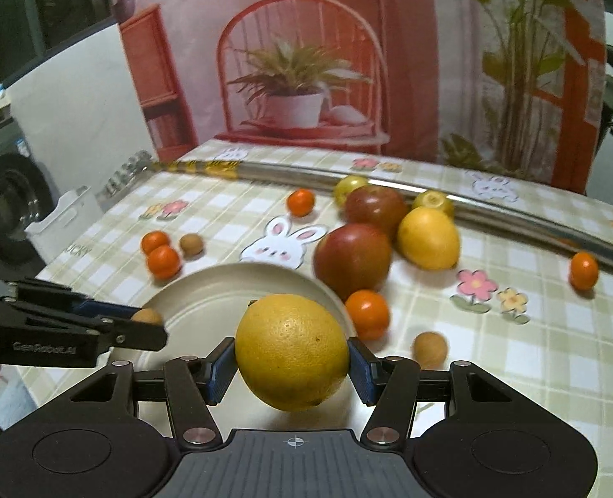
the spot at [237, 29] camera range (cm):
60
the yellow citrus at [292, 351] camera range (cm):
11
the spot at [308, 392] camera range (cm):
11
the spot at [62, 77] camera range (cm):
91
